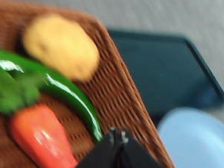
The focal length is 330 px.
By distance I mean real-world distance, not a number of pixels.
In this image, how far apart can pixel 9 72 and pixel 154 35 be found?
1.055ft

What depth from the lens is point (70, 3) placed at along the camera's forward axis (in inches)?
20.45

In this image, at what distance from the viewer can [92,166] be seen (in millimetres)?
99

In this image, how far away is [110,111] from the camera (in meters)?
0.375

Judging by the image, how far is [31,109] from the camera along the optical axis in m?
0.306

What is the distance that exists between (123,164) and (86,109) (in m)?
0.254

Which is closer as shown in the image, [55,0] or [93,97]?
[93,97]

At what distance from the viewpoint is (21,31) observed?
37.6cm

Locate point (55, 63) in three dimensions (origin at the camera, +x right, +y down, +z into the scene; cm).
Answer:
(-5.9, -2.2, 35.0)

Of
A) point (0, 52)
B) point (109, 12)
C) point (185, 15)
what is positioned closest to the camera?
point (0, 52)

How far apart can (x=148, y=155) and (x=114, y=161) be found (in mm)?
11

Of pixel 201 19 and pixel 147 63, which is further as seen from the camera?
pixel 201 19

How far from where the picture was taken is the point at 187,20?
708 millimetres

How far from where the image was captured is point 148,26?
603 mm

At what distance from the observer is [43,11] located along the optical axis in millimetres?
370

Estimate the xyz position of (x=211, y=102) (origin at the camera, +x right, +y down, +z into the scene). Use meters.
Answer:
(0.165, 0.031, 0.556)

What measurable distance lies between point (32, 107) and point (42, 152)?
0.042m
